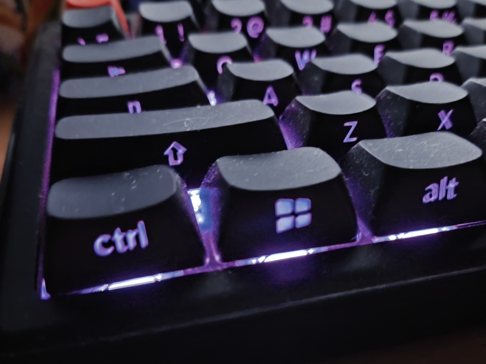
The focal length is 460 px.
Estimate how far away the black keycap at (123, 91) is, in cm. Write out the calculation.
Endpoints: (57, 101), (203, 84)
Physical span ≈ 3.0 cm
Span in the image = √((203 − 57)² + (101 − 84)²) = 147 px
Depth = focal length × physical span ÷ span in the image = 460 × 3.0 ÷ 147 = 9.4 cm
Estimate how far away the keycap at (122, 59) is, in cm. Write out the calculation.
Endpoints: (61, 64), (168, 52)
Physical span ≈ 2.5 cm
Span in the image = √((168 − 61)² + (64 − 52)²) = 108 px
Depth = focal length × physical span ÷ span in the image = 460 × 2.5 ÷ 108 = 10.6 cm
